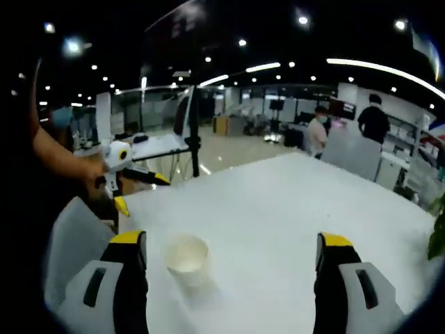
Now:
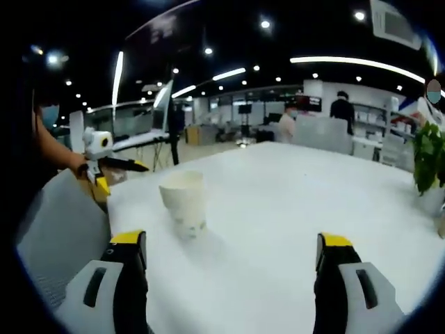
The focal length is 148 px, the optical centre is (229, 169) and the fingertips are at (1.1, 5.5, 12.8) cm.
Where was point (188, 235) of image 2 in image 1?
[191, 288]
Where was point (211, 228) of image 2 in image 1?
[217, 268]
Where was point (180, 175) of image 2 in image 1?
[185, 241]
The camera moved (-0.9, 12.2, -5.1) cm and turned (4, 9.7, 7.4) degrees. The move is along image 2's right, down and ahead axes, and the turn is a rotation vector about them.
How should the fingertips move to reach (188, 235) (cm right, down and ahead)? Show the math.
In image 1: (191, 288)
Lens distortion: too large to triangulate
Depth by eye ≈ 22.8 cm
Right of the camera ≈ -7.2 cm
Down from the camera ≈ 11.3 cm
From the fingertips = (right, down, depth) - fingertips = (-7.2, 11.3, 22.8) - (1.1, 5.5, 12.8) = (-8.3, 5.8, 10.0) cm
If I closed now, would that point be between the fingertips? no
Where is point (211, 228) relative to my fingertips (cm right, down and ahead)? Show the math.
In image 1: (217, 268)
Lens distortion: too large to triangulate
Depth by eye ≈ 26.8 cm
Right of the camera ≈ -3.5 cm
Down from the camera ≈ 11.4 cm
From the fingertips = (right, down, depth) - fingertips = (-3.5, 11.4, 26.8) - (1.1, 5.5, 12.8) = (-4.6, 5.9, 14.0) cm
If I closed now, would that point be between the fingertips? no
